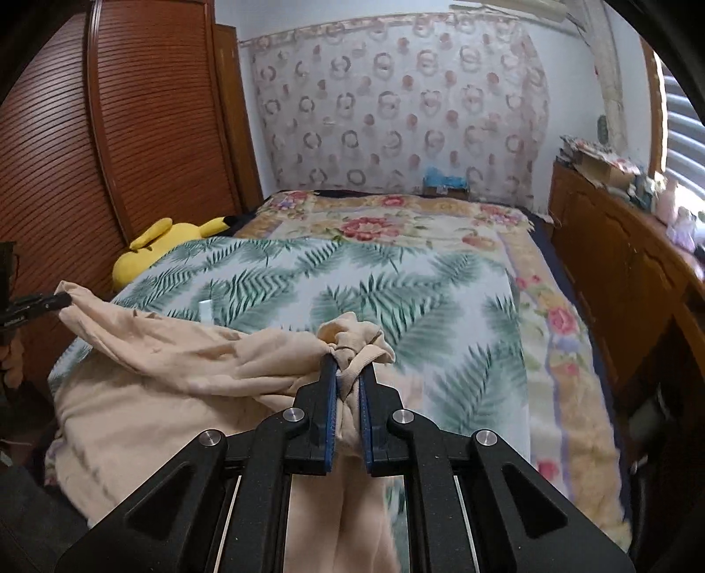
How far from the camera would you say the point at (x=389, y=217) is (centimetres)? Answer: 122.3cm
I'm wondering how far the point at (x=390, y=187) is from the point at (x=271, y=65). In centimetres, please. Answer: 148.1cm
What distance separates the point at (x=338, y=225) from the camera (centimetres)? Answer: 119.1cm
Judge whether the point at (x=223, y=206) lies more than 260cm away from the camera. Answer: No
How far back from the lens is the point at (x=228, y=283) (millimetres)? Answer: 395mm
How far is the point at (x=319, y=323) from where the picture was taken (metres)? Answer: 0.302m
